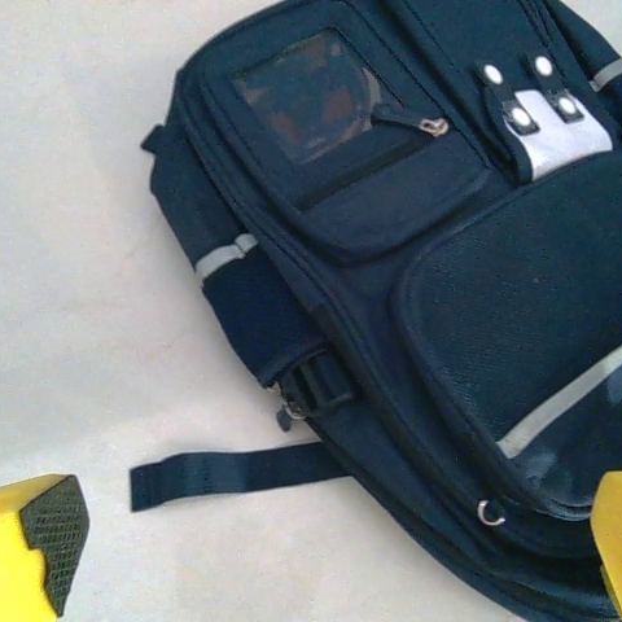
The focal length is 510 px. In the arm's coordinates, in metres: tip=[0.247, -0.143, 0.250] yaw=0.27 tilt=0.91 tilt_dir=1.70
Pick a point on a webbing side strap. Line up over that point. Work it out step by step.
Webbing side strap: at (232, 471)
Going straight down, the gripper lands at: (269, 539)
Error right in the image ~ -0.024 m
Error up in the image ~ 0.039 m
Image right, in the arm's axes = (cos(yaw), sin(yaw)) = (cos(0.27), sin(0.27)) = (0.964, 0.267)
Image up, in the arm's axes = (-sin(yaw), cos(yaw)) = (-0.267, 0.964)
Move = error right * image right + error up * image up = -0.024 * (0.964, 0.267) + 0.039 * (-0.267, 0.964) = (-0.034, 0.031) m
Target = tip + move = (0.247, -0.143) + (-0.034, 0.031) = (0.213, -0.112) m
Length of the move = sqrt((-0.034)**2 + 0.031**2) = 0.046 m
Lined up before moving (within 0.02 m)? 0.046 >= 0.02, so no
